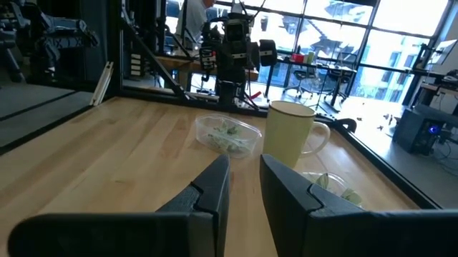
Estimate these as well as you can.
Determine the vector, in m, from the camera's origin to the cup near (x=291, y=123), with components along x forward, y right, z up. [0.441, 0.121, 0.007]
